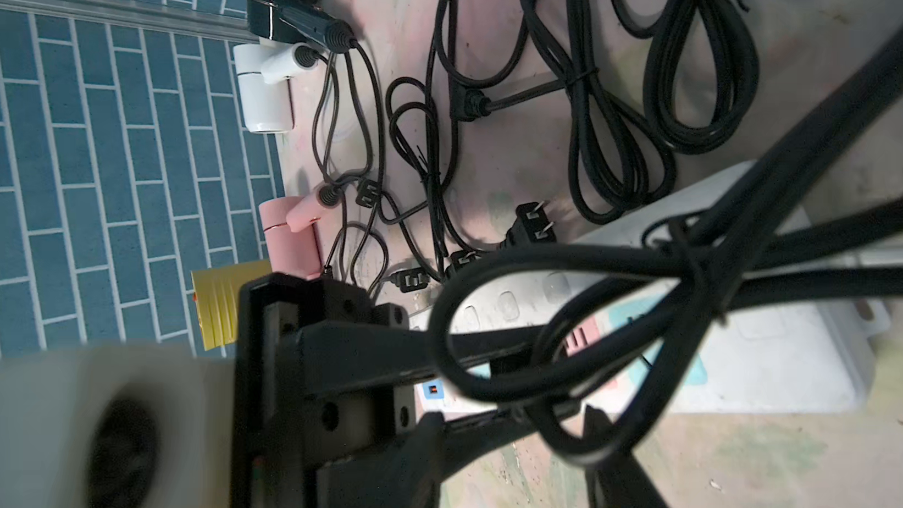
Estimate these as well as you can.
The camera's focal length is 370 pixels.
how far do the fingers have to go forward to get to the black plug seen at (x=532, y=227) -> 132 millimeters
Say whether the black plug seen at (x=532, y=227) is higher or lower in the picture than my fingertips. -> higher
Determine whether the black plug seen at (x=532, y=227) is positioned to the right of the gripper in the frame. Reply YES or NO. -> YES
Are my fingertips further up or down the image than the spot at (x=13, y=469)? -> up
